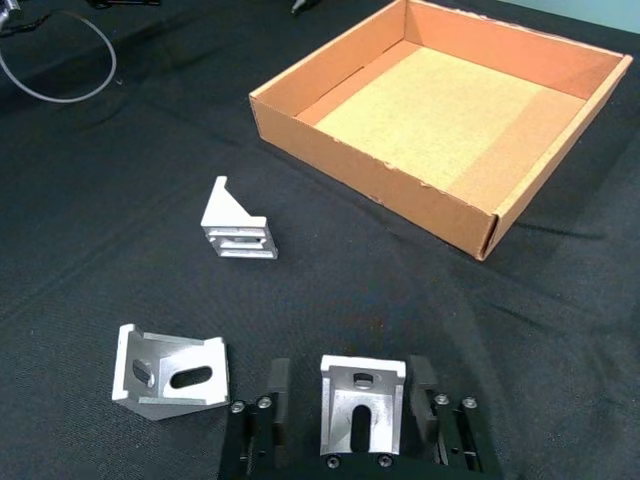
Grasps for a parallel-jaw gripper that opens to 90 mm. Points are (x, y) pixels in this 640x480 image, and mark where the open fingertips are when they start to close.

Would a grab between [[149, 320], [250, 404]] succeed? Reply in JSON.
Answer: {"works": true}

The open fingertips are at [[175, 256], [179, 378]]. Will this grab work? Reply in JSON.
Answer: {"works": false, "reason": "slips"}

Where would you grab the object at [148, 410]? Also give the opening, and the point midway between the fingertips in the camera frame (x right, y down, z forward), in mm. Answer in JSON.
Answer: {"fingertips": [[165, 315], [176, 449]], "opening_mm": 70, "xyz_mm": [-75, 68, 197]}

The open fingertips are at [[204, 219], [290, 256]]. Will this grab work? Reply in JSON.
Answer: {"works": true}

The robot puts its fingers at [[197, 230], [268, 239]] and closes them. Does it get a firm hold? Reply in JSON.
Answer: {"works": false, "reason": "finger_hits_object"}

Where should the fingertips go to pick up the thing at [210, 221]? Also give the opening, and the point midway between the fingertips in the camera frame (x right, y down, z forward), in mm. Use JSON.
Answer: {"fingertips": [[188, 234], [310, 243]], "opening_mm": 81, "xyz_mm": [-46, -1, 251]}

